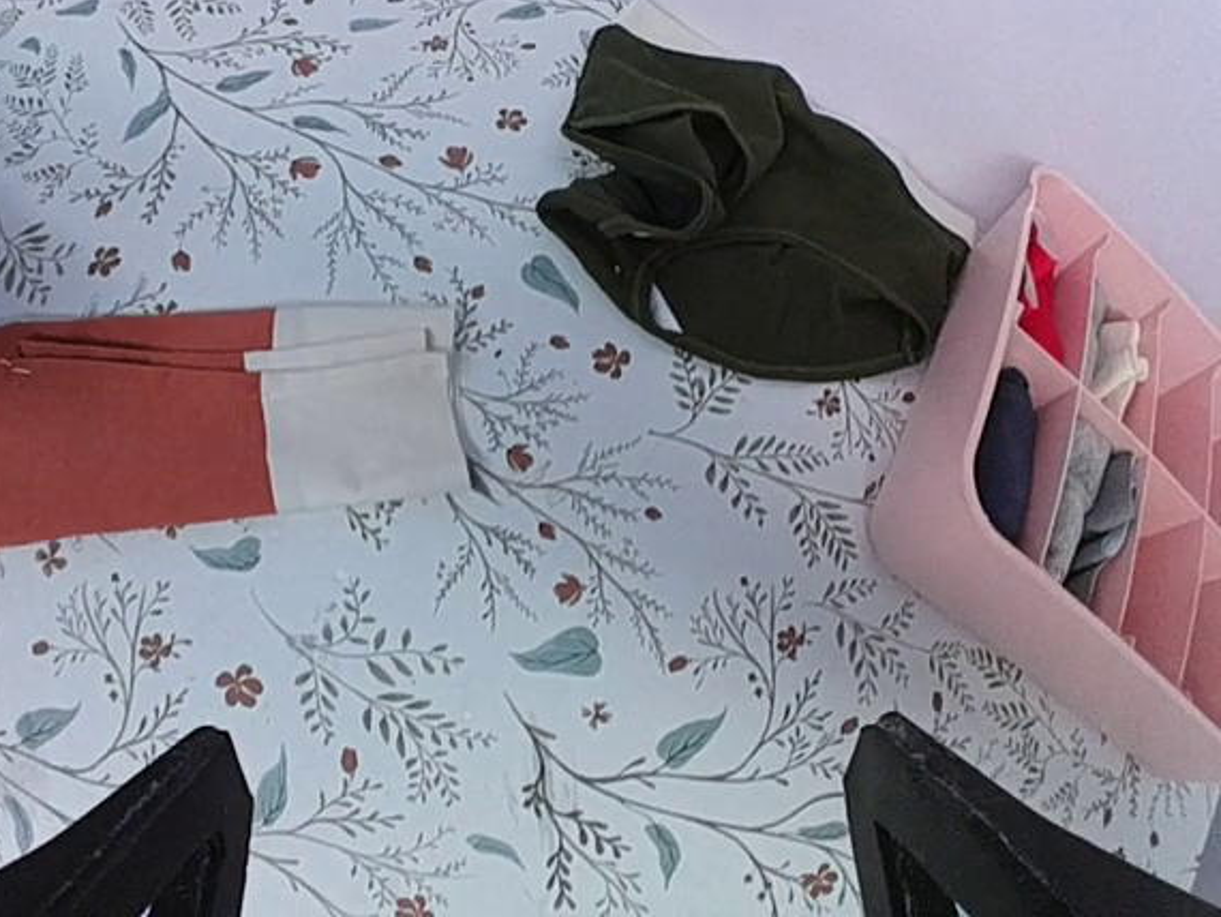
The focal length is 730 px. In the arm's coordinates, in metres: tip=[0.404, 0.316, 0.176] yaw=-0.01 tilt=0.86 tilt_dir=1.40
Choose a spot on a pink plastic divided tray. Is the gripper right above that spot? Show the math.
Pink plastic divided tray: at (1072, 510)
Where the gripper would land: (467, 726)
Error right in the picture: about 0.264 m
Error up in the picture: about 0.064 m
Picture right, in the arm's axes = (cos(yaw), sin(yaw)) = (cos(-0.01), sin(-0.01)) = (1.000, -0.010)
Picture up, in the arm's axes = (-sin(yaw), cos(yaw)) = (0.010, 1.000)
Move = error right * picture right + error up * picture up = 0.264 * (1.000, -0.010) + 0.064 * (0.010, 1.000) = (0.265, 0.061) m
Target = tip + move = (0.404, 0.316) + (0.265, 0.061) = (0.669, 0.377) m
Distance to move = sqrt(0.265^2 + 0.061^2) = 0.272 m
Lined up (within 0.02 m)? 0.272 >= 0.02, so no
